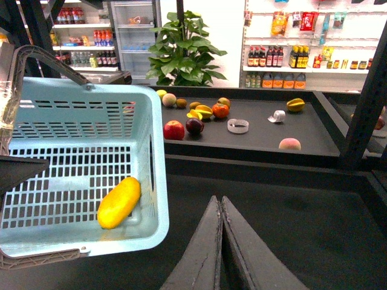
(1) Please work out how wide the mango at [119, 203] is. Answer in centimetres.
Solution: 6.6 centimetres
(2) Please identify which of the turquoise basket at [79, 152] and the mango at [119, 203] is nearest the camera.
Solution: the mango
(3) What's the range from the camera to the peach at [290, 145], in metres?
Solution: 0.921 metres
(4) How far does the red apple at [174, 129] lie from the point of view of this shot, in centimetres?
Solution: 99.8 centimetres
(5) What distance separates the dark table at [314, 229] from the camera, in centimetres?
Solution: 63.1 centimetres
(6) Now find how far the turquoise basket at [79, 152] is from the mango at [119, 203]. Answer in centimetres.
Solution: 18.4 centimetres
